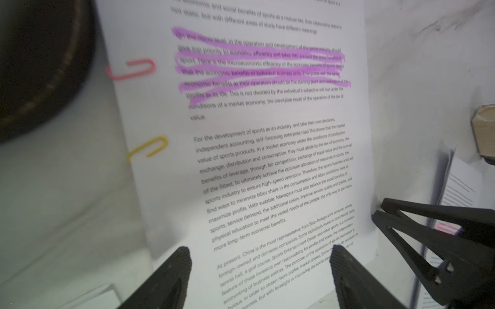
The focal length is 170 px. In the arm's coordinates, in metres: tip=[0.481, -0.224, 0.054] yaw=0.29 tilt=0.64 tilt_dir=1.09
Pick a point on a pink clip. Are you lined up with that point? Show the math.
Pink clip: pixel (133, 62)
Spot straight below the gripper: (235, 228)
Error right in the image ~ -0.058 m
Error up in the image ~ 0.097 m
Image right, in the arm's axes = (cos(yaw), sin(yaw)) = (cos(0.29), sin(0.29)) = (0.958, 0.286)
Image up, in the arm's axes = (-sin(yaw), cos(yaw)) = (-0.286, 0.958)
Move = error right * image right + error up * image up = -0.058 * (0.958, 0.286) + 0.097 * (-0.286, 0.958) = (-0.083, 0.076) m
Goal = tip + move = (0.481, -0.224) + (-0.083, 0.076) = (0.398, -0.148) m
Distance to move = sqrt((-0.083)**2 + 0.076**2) = 0.113 m
Lined up (within 0.02 m)? 0.113 >= 0.02, so no
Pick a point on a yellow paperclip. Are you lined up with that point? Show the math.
Yellow paperclip: pixel (153, 140)
Spot straight below the gripper: (235, 228)
Error right in the image ~ -0.049 m
Error up in the image ~ 0.059 m
Image right, in the arm's axes = (cos(yaw), sin(yaw)) = (cos(0.29), sin(0.29)) = (0.958, 0.286)
Image up, in the arm's axes = (-sin(yaw), cos(yaw)) = (-0.286, 0.958)
Move = error right * image right + error up * image up = -0.049 * (0.958, 0.286) + 0.059 * (-0.286, 0.958) = (-0.064, 0.043) m
Goal = tip + move = (0.481, -0.224) + (-0.064, 0.043) = (0.417, -0.181) m
Distance to move = sqrt((-0.064)**2 + 0.043**2) = 0.077 m
Lined up (within 0.02 m)? 0.077 >= 0.02, so no
